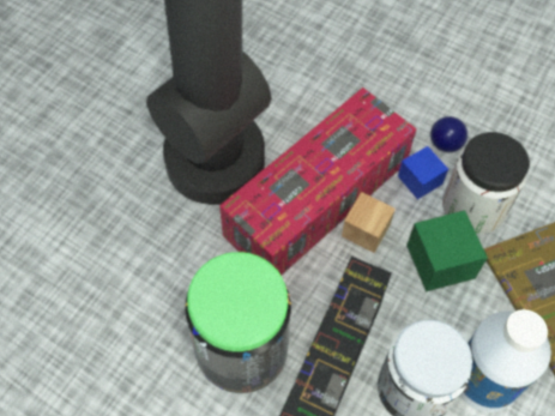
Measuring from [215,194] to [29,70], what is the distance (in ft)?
0.98

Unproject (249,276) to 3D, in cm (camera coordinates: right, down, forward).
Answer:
(-2.3, 5.7, 67.2)

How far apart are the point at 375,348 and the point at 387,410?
0.06 m

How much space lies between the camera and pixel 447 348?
2.222 feet

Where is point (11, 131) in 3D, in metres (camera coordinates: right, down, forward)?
(-0.305, -0.087, 0.893)

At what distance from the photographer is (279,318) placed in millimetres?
656

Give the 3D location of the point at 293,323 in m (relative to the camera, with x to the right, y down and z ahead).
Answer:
(0.015, 0.112, 0.795)

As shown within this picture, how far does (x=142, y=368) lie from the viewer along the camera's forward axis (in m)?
0.77

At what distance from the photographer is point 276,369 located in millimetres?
739

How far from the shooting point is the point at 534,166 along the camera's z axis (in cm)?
88.1

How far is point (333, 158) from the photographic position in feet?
2.62

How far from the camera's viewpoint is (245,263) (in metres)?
0.68

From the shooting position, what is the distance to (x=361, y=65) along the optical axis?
94.2 cm

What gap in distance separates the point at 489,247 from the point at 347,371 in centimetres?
23.0

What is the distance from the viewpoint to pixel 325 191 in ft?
2.57
